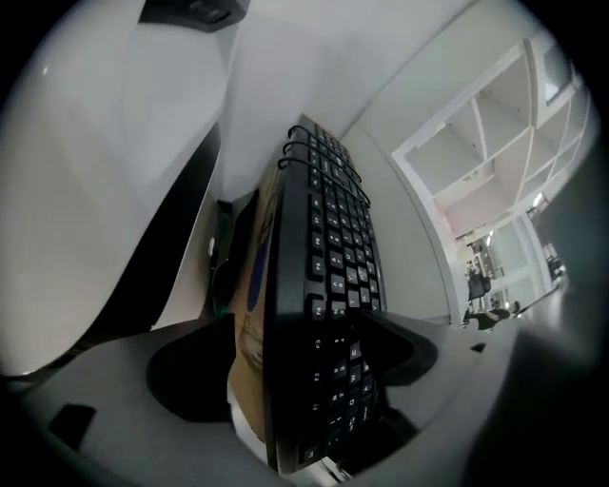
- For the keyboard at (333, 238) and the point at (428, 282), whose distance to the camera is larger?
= point at (428, 282)
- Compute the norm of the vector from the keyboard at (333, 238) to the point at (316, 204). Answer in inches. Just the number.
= 1.3
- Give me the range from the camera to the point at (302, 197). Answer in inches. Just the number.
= 4.7
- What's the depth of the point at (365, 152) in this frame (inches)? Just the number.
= 12.9
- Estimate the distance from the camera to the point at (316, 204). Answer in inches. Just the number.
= 4.9
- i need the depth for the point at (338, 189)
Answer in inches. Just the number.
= 6.0
